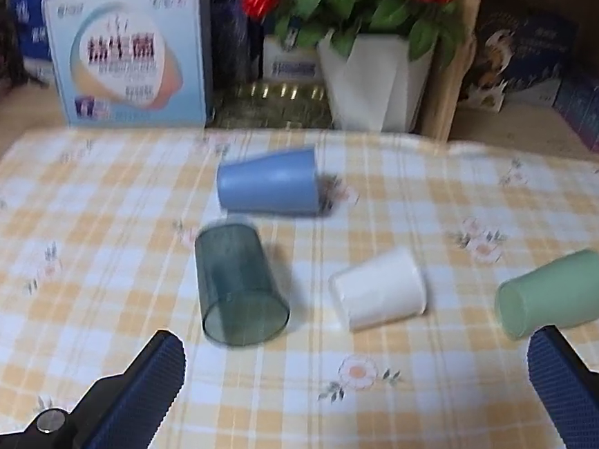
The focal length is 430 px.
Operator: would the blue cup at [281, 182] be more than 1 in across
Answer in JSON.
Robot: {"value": true}
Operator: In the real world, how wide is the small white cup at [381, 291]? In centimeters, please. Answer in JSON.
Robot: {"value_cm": 7.6}
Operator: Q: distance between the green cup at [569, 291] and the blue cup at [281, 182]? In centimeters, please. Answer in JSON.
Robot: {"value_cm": 30.1}
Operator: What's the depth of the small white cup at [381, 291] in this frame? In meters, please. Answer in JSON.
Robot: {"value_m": 0.341}
